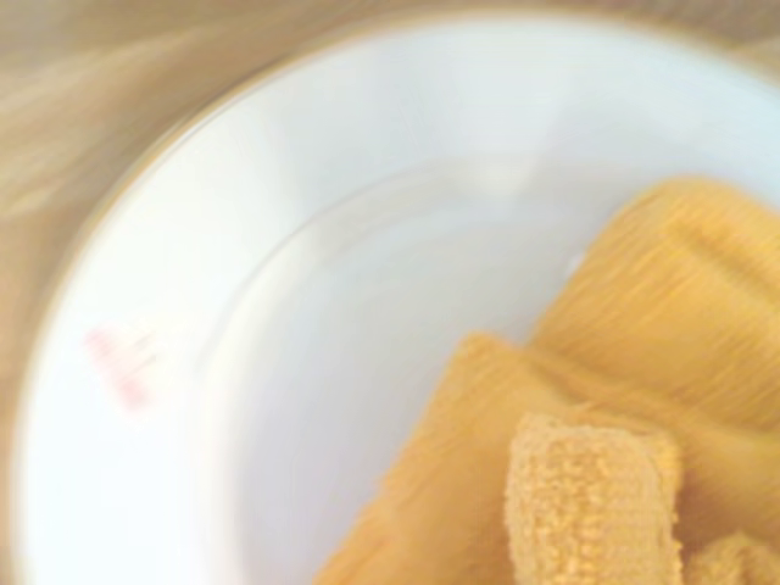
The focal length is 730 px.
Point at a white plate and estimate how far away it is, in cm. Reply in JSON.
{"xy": [402, 191], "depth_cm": 21.6}
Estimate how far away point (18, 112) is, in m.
0.24
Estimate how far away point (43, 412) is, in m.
0.21
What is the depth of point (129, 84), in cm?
23.6
